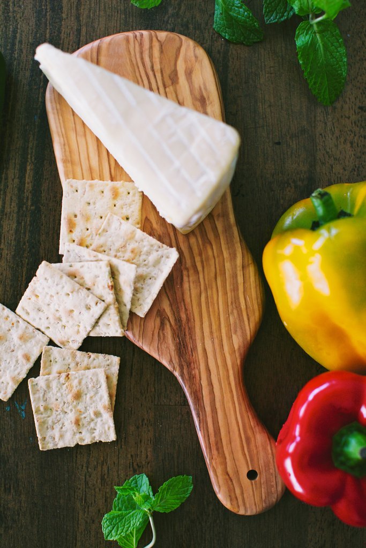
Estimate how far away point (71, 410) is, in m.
0.570
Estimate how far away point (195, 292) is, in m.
0.577
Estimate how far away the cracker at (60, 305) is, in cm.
57.2
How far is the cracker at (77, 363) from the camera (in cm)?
57.4
